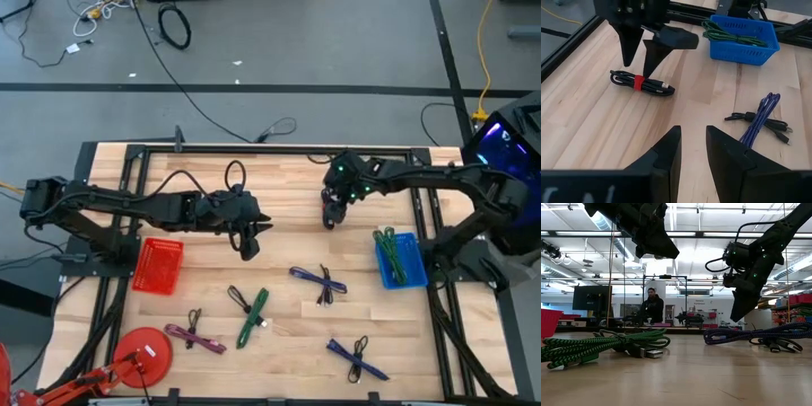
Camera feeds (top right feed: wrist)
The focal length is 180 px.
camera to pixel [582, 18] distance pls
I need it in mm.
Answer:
The range from the camera to pixel [582, 18] is 2029 mm.
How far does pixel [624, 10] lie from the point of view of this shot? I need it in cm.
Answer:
Measured from the camera, pixel [624, 10] is 23.5 cm away.
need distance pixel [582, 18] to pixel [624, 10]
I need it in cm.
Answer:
As the crow flies, pixel [582, 18] to pixel [624, 10] is 219.7 cm.
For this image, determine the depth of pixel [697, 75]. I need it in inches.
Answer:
The z-distance from the camera to pixel [697, 75] is 15.8 in.
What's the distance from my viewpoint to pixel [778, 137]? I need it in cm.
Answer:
The depth of pixel [778, 137] is 31.9 cm.
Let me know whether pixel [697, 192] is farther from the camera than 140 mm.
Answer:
Yep
